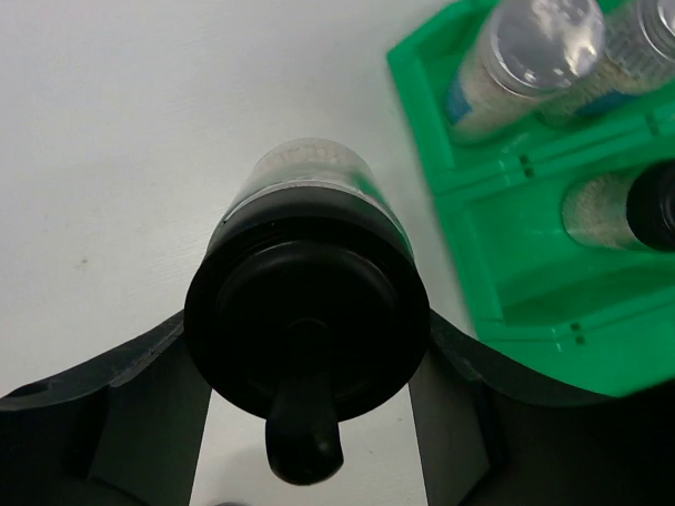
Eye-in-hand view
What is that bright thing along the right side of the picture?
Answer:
It is a green plastic tray with compartments holding some small containers.
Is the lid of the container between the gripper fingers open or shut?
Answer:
It's shut.
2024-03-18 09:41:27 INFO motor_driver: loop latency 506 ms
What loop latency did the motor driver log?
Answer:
The motor driver logged a loop latency of 506 ms.
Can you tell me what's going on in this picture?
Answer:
A black gripper holds a clear container with a black lid over a white surface, next to a green tray with more small containers in it.
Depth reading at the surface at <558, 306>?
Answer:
33.7 centimetres
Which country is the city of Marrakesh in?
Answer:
Marrakesh is in Morocco.
